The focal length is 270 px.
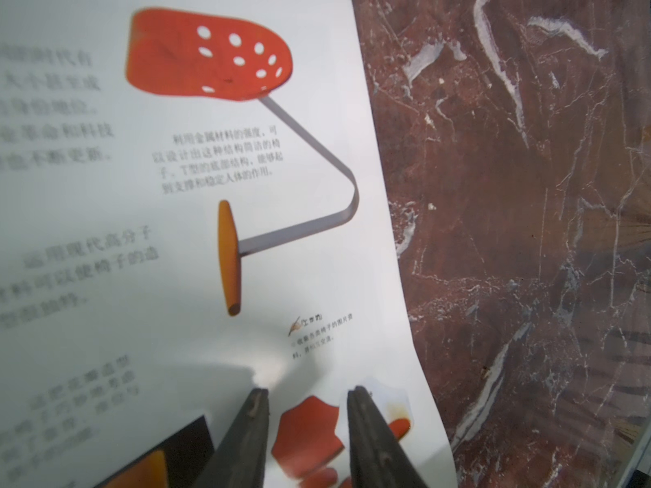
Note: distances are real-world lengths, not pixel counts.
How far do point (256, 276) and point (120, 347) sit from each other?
44mm

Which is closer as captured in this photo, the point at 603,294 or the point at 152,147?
the point at 152,147

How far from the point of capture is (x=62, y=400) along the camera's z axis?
68 millimetres

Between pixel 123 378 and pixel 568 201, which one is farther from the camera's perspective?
pixel 568 201

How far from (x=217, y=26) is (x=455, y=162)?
125 millimetres

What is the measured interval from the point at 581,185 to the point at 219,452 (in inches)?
11.63

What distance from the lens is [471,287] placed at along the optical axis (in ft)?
0.527

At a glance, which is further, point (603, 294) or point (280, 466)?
point (603, 294)

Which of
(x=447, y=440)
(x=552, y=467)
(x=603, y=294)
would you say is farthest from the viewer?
(x=603, y=294)

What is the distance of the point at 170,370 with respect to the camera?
0.266 ft

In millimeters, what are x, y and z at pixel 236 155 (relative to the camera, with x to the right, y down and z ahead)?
(-31, -28, 91)

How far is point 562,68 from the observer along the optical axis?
8.29 inches

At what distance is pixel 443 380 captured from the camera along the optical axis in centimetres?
15.0

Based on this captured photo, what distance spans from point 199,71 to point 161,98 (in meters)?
0.015

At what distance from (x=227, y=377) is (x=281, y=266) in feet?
0.130

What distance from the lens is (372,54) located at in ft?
0.395

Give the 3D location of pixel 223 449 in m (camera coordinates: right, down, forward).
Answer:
(-0.025, 0.047, 0.065)

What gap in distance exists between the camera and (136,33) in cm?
7.5

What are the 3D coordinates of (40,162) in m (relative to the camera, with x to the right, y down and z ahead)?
(-0.073, -0.020, 0.065)

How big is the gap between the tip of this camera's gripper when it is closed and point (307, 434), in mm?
23

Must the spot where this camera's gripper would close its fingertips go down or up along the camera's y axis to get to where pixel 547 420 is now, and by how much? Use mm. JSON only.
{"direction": "down", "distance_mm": 70}

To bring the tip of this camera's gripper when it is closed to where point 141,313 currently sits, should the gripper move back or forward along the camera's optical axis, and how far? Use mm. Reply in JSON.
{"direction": "back", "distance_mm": 18}

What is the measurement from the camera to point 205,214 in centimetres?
8.6

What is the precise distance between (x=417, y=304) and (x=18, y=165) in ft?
0.495

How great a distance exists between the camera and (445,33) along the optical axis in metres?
0.145

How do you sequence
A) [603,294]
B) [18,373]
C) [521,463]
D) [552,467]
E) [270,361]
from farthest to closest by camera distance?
[603,294] > [552,467] > [521,463] > [270,361] > [18,373]

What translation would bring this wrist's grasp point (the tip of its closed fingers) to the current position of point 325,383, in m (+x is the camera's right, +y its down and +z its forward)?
(0.006, 0.003, 0.016)
